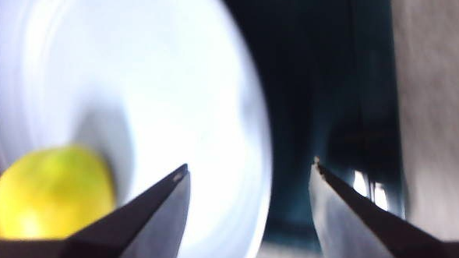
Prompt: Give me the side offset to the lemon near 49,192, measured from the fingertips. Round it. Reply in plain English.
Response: 0.10 m to the left, approximately.

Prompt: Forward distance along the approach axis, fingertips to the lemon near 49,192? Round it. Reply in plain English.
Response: It's 0.04 m.

